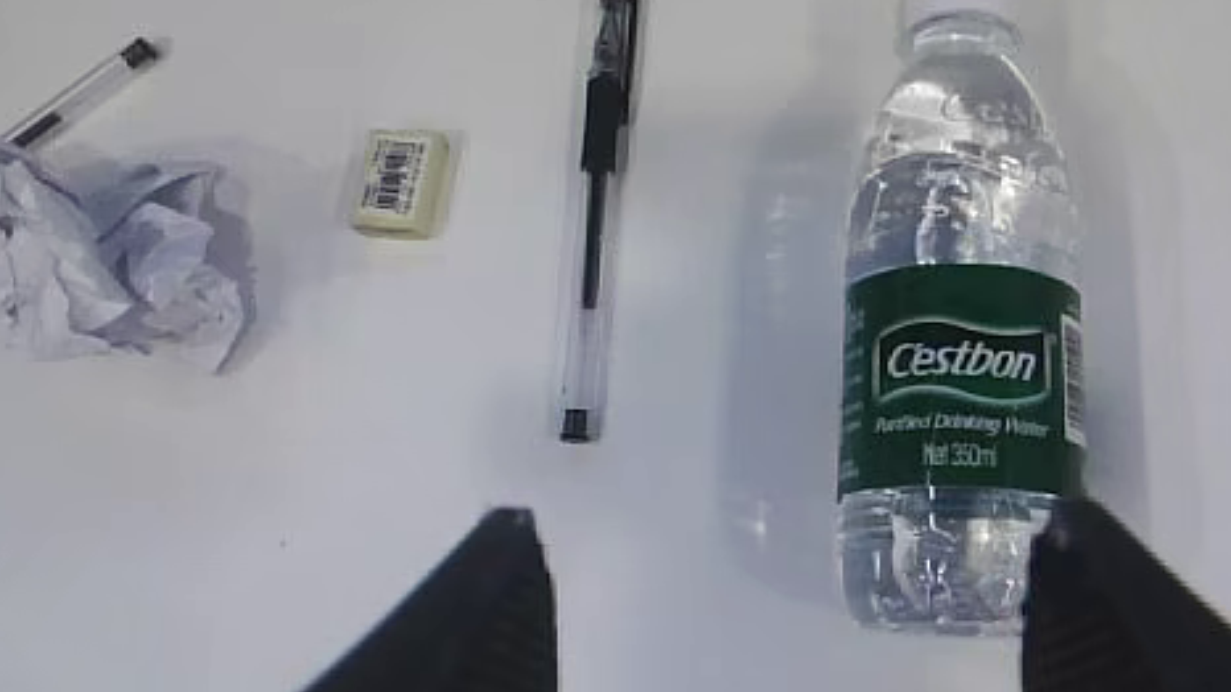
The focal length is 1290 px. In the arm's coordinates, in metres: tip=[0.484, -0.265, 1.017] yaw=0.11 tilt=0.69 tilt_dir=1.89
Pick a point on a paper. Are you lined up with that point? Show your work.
Paper: at (85, 265)
Where the gripper would land if lowered straight down: (901, 574)
Offset right in the picture ≈ -0.215 m
Offset up in the picture ≈ 0.083 m
Picture right, in the arm's axes = (cos(yaw), sin(yaw)) = (cos(0.11), sin(0.11)) = (0.994, 0.110)
Picture up, in the arm's axes = (-sin(yaw), cos(yaw)) = (-0.110, 0.994)
Move = offset right · picture right + offset up · picture up = -0.215 · (0.994, 0.110) + 0.083 · (-0.110, 0.994) = (-0.223, 0.059) m
Target = tip + move = (0.484, -0.265) + (-0.223, 0.059) = (0.261, -0.206) m
Length of the move = √((-0.223)² + 0.059²) = 0.231 m
Lined up (within 0.02 m)? 0.231 ≥ 0.02, so no
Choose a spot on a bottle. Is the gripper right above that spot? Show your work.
Bottle: at (960, 418)
Where the gripper would land if lowered straight down: (901, 574)
Offset right in the picture ≈ 0.015 m
Offset up in the picture ≈ 0.035 m
Picture right, in the arm's axes = (cos(yaw), sin(yaw)) = (cos(0.11), sin(0.11)) = (0.994, 0.110)
Picture up, in the arm's axes = (-sin(yaw), cos(yaw)) = (-0.110, 0.994)
Move = offset right · picture right + offset up · picture up = 0.015 · (0.994, 0.110) + 0.035 · (-0.110, 0.994) = (0.011, 0.036) m
Target = tip + move = (0.484, -0.265) + (0.011, 0.036) = (0.495, -0.229) m
Length of the move = √(0.011² + 0.036²) = 0.038 m
Lined up (within 0.02 m)? 0.038 ≥ 0.02, so no
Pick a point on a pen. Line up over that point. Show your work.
Pen: at (619, 1)
Where the gripper would land if lowered straight down: (901, 574)
Offset right in the picture ≈ -0.087 m
Offset up in the picture ≈ 0.178 m
Picture right, in the arm's axes = (cos(yaw), sin(yaw)) = (cos(0.11), sin(0.11)) = (0.994, 0.110)
Picture up, in the arm's axes = (-sin(yaw), cos(yaw)) = (-0.110, 0.994)
Move = offset right · picture right + offset up · picture up = -0.087 · (0.994, 0.110) + 0.178 · (-0.110, 0.994) = (-0.106, 0.167) m
Target = tip + move = (0.484, -0.265) + (-0.106, 0.167) = (0.378, -0.098) m
Length of the move = √((-0.106)² + 0.167²) = 0.198 m
Lined up already (within 0.02 m)? 0.198 ≥ 0.02, so no
